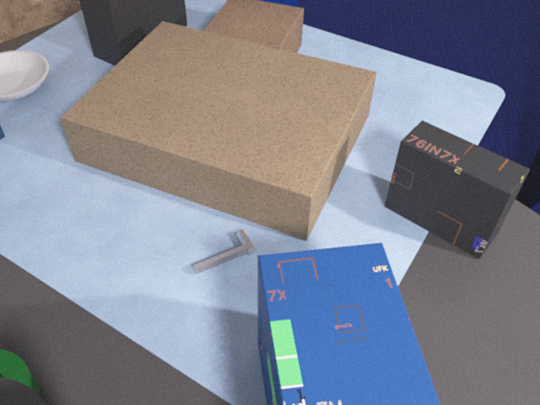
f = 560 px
How far away does the bowl at 8,75 sit from the point where this was shot? Measure in metres.
Answer: about 0.544 meters
How far away does the hex key at 228,255 sit from the point where this was shot? Measure in metres.
Answer: about 0.396 meters
How far away does the surface at 272,265 sit from the point where this was shot? Measure in metres.
Answer: about 0.282 meters
